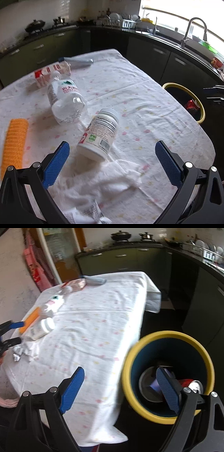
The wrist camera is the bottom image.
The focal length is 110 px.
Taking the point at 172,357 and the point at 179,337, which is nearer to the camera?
the point at 179,337

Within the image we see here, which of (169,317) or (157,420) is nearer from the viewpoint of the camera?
(157,420)

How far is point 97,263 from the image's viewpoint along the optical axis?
126.0 cm

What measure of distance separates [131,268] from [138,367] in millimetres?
1472

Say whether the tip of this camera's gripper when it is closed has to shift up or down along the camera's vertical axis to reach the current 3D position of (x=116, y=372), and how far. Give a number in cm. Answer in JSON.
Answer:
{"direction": "down", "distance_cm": 2.3}

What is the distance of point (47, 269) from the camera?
83.2 centimetres

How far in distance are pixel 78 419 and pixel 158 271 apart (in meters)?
1.70

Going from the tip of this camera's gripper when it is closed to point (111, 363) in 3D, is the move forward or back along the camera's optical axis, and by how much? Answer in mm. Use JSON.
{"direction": "forward", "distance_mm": 65}

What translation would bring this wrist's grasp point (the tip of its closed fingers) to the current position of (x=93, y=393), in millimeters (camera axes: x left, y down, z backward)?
(44, 56, -39)

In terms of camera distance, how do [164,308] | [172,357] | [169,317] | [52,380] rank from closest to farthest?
[52,380] < [172,357] < [169,317] < [164,308]

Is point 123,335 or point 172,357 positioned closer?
point 123,335

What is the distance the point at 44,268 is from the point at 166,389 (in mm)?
1396

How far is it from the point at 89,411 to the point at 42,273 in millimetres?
1357

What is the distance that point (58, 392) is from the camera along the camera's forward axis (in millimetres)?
70

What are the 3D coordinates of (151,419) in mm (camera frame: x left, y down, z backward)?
(-73, 153, -149)

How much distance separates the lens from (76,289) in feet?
1.34

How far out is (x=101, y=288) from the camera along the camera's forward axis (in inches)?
14.74

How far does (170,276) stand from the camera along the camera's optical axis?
101.5 centimetres

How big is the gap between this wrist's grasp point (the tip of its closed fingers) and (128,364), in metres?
0.10

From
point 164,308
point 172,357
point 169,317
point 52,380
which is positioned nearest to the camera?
point 52,380

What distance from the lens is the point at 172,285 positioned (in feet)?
3.33

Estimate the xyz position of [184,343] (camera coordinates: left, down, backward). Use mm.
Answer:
(-198, 9, -241)

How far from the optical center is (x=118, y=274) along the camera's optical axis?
0.38 metres

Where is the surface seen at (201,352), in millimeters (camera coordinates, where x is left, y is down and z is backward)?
(-232, 34, -202)

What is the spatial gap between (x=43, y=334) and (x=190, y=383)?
40.9 cm

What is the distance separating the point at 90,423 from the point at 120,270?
165.2 centimetres

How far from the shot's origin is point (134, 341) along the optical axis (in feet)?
0.88
